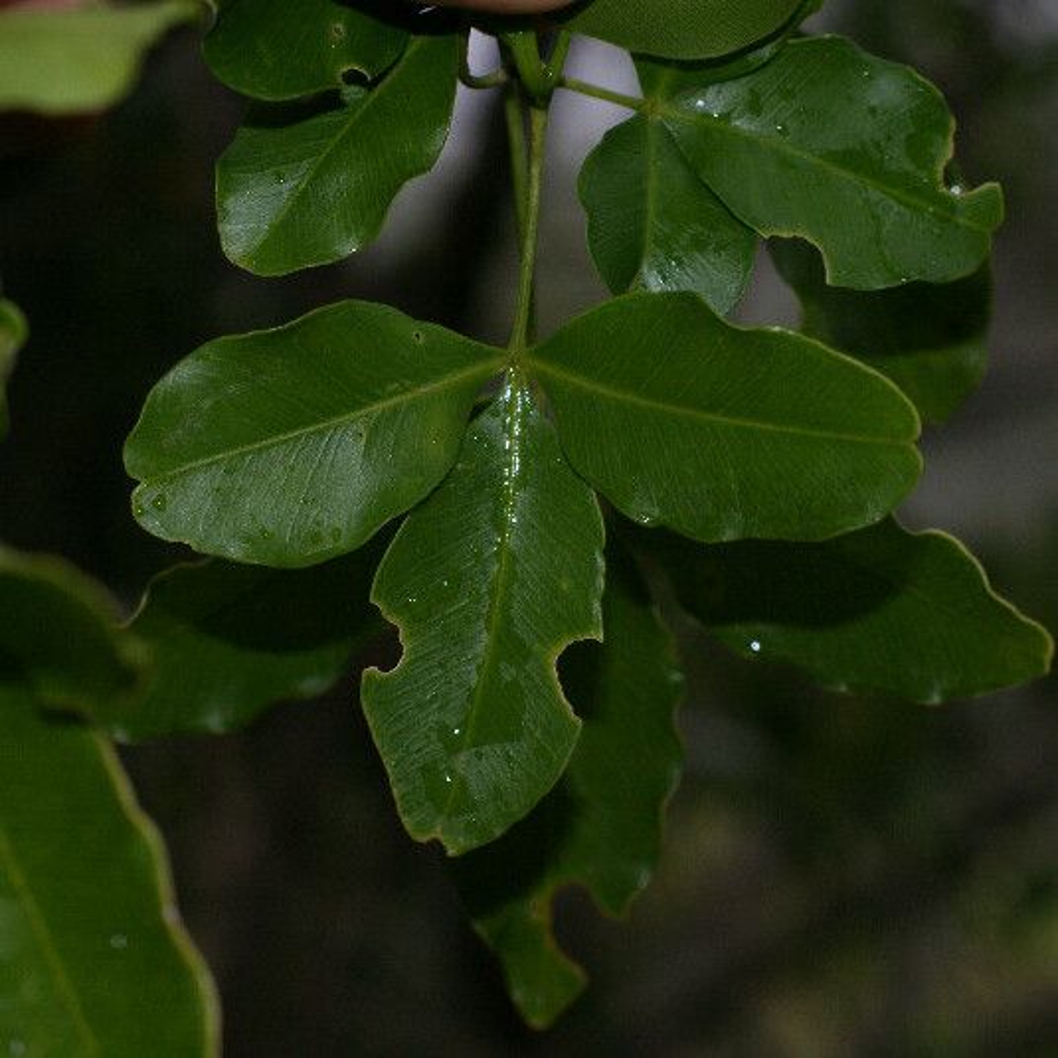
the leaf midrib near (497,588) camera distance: 12.0 inches
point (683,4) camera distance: 12.4 inches
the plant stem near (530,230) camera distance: 12.6 inches
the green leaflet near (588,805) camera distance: 13.6 inches
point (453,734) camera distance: 11.9 inches
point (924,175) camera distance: 12.5 inches
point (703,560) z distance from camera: 13.4 inches
